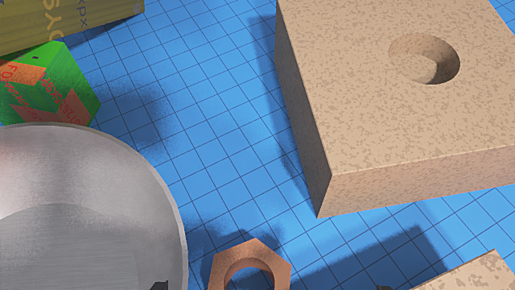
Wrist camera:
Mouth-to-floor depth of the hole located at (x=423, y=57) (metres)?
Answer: 0.016
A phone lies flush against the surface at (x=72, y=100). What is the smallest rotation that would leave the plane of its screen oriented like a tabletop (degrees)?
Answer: 90
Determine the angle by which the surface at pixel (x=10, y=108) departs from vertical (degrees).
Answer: 0
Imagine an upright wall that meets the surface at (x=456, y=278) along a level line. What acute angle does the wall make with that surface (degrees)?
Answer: 90
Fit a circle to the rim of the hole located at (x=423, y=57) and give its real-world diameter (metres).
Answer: 0.038
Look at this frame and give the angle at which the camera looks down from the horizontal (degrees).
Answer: 59
